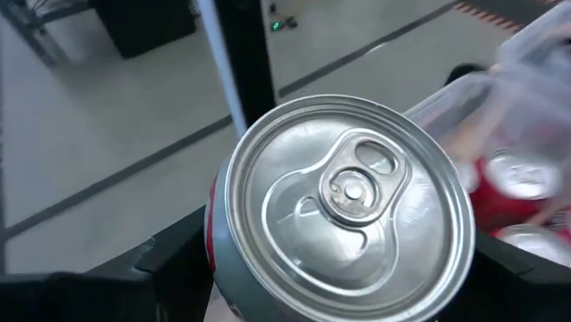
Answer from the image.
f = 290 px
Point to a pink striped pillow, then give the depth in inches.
There isn't a pink striped pillow in this view.
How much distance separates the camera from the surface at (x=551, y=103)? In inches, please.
approx. 11 inches
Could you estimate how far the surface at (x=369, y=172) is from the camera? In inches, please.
approx. 3 inches
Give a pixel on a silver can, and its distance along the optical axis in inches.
(x=345, y=210), 3 inches
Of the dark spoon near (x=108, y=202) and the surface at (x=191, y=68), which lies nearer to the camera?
I don't see the dark spoon anywhere in the frame.
